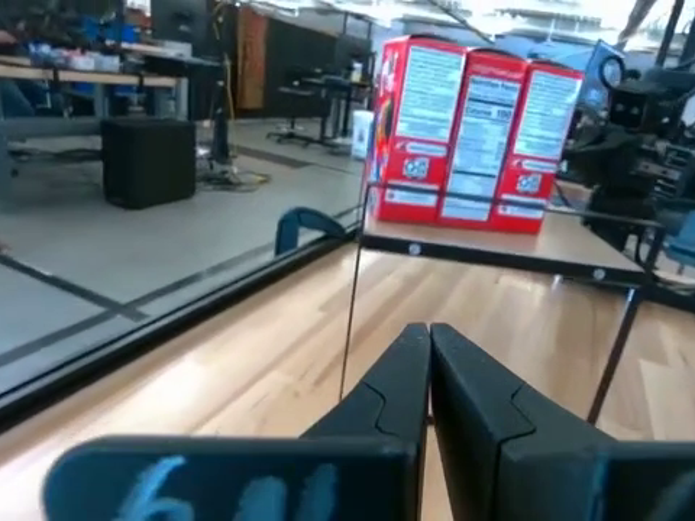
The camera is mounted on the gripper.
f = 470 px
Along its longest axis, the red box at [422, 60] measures 0.120 metres.
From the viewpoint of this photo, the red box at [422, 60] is 0.295 metres away.
